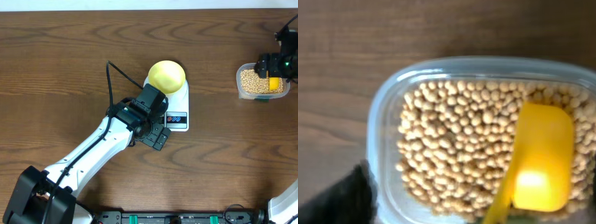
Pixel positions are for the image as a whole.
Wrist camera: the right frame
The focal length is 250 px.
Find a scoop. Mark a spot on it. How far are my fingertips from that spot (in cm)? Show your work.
Where the fingertips would meet: at (472, 185), depth ≈ 9.5 cm
Scoop: at (542, 159), depth ≈ 14.3 cm
Ahead = object depth − fingertip depth = 14.3 − 9.5 = 4.8 cm
Right of the fingertips ≈ 4.0 cm
Down from the fingertips ≈ 0.2 cm
Total distance = √(ahead² + right² + down²) = √(4.8² + 4.0² + 0.2²) = 6.3 cm
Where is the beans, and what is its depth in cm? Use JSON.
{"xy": [453, 142], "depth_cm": 16.5}
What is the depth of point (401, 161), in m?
0.174
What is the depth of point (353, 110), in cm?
23.9
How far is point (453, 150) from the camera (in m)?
0.163
